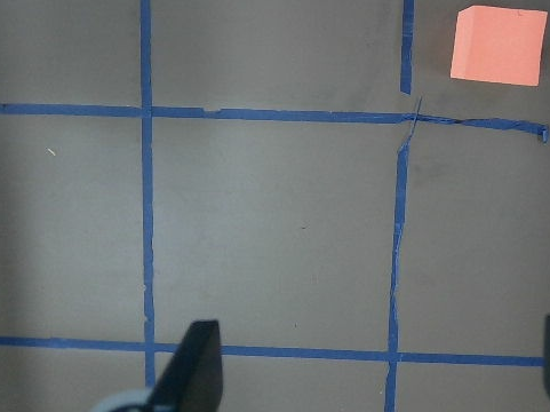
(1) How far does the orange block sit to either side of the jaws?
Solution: From here, 112 mm to the right.
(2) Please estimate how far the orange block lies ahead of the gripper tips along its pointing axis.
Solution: About 276 mm, forward only.
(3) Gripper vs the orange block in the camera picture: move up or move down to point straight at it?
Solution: Up, in the image.
